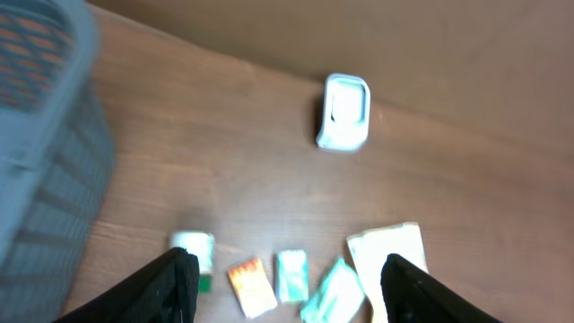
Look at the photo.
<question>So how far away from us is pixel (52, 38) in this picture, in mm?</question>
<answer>Maybe 293 mm.</answer>
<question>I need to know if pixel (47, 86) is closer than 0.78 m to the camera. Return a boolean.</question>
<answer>True</answer>
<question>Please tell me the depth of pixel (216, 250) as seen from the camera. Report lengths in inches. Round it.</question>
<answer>Around 19 in.</answer>
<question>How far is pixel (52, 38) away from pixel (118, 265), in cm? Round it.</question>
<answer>About 32 cm, straight-line.</answer>
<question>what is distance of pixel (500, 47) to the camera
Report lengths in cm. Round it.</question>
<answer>50 cm or so.</answer>
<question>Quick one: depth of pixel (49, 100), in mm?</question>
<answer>It's 223 mm away.</answer>
